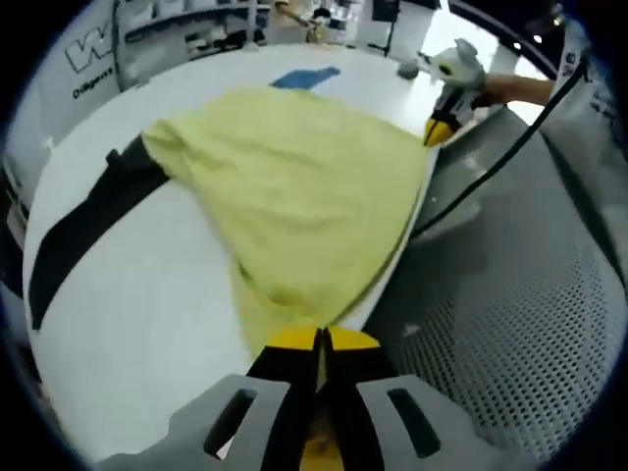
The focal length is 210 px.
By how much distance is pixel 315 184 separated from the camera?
0.20 meters

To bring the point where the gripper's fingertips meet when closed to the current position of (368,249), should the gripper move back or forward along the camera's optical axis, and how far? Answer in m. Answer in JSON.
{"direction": "forward", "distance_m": 0.042}

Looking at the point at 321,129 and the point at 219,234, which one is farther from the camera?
the point at 321,129

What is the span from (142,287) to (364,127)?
338mm

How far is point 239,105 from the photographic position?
27.4 cm

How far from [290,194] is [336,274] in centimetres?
8.2

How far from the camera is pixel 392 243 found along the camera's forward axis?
0.571ft

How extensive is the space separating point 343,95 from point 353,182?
0.29 metres

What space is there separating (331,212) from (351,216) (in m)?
0.02

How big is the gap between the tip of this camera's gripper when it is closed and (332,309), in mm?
17

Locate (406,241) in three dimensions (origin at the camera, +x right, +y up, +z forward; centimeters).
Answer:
(8.3, -0.6, 18.5)

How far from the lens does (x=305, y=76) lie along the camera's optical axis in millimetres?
405

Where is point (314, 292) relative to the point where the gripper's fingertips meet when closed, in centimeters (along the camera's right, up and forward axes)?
(0.0, 1.1, 1.6)

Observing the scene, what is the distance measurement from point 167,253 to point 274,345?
120mm

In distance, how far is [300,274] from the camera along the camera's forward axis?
145mm

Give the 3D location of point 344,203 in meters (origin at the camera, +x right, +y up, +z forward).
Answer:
(0.024, 0.029, 0.188)

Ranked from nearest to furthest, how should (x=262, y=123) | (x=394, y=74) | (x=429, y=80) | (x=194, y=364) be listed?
(x=194, y=364) < (x=262, y=123) < (x=394, y=74) < (x=429, y=80)

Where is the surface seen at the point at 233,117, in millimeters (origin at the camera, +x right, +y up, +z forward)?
(-124, 172, 251)

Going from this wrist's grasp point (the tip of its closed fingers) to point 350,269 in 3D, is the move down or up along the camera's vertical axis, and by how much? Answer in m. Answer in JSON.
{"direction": "up", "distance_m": 0.025}

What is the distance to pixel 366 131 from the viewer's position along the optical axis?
27.5cm

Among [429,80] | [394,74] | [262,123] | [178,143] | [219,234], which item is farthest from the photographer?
[429,80]

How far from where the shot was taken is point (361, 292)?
0.15m

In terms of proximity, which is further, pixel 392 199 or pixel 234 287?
pixel 392 199

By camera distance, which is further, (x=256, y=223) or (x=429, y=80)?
(x=429, y=80)

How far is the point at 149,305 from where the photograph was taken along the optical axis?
0.11 m

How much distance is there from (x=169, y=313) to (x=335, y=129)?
28.5cm

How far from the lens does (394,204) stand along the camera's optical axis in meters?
0.20
